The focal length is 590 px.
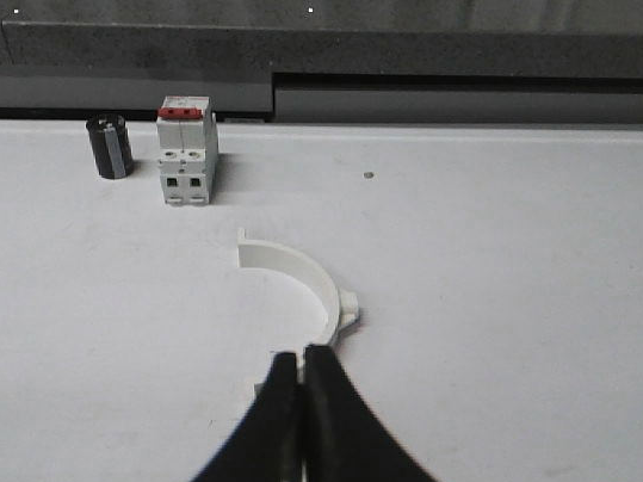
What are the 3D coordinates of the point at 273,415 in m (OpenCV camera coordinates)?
(-0.007, 0.026, 0.087)

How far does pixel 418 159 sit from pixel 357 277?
0.546 ft

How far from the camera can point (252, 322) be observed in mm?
368

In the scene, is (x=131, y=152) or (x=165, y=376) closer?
(x=165, y=376)

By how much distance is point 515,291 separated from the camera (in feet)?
1.31

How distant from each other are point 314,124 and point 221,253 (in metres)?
0.20

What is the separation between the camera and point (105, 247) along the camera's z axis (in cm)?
41.6

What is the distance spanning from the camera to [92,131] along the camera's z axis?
45.2cm

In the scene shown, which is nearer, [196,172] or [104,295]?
[104,295]

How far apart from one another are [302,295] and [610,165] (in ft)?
1.03

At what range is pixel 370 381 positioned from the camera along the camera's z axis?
33.8 centimetres

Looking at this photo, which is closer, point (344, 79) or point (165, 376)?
point (165, 376)

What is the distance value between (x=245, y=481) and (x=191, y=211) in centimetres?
39.6

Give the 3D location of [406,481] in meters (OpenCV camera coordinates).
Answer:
(0.010, 0.028, 0.071)

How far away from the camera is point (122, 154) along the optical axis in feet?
1.54

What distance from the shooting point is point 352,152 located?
1.737 ft

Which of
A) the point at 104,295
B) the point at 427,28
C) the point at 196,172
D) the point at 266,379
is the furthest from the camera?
the point at 427,28

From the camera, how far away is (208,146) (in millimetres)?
454

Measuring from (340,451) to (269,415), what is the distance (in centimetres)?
1.4

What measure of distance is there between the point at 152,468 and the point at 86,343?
9.6 centimetres

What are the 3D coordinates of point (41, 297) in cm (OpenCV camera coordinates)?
(-18.1, 3.7, 37.6)

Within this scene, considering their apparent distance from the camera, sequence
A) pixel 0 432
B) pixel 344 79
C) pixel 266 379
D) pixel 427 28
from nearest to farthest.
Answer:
pixel 266 379, pixel 0 432, pixel 427 28, pixel 344 79

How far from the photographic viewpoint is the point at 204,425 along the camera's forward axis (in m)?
0.31
